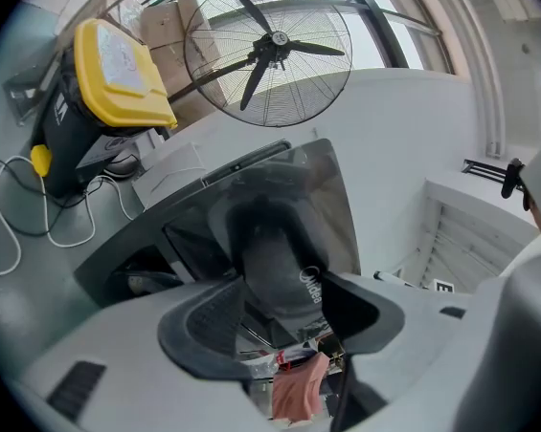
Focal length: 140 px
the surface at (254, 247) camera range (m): 0.092
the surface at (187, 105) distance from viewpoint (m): 1.099
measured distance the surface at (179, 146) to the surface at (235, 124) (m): 0.385
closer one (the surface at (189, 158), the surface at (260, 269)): surface at (260, 269)
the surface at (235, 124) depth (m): 0.782
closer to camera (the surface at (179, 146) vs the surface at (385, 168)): surface at (179, 146)
